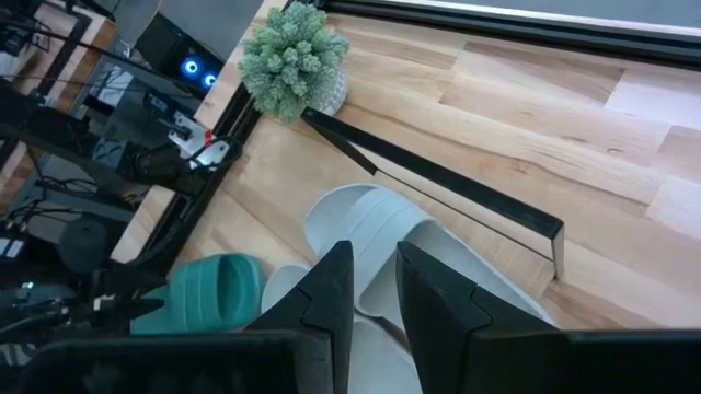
What depth would a depth sensor at the camera report for the surface at (694, 82)?
Depth: 307 millimetres.
What depth would a depth sensor at the camera report for the surface at (518, 234)?
Depth: 317 millimetres.
What depth would a depth sensor at the camera report for the surface at (466, 328)?
Depth: 61 millimetres.
What depth would a depth sensor at the camera report for the surface at (41, 59)?
Depth: 1403 millimetres.
What depth would a depth sensor at the camera report for the surface at (455, 215)?
Depth: 336 millimetres.
What depth would a depth sensor at the camera report for the surface at (192, 196)?
Depth: 597 millimetres.
In this picture, how far from the camera is the surface at (477, 321)?
Depth: 62 millimetres.
What is the direct line distance between the surface at (192, 196) and the surface at (455, 215)?
~448 millimetres
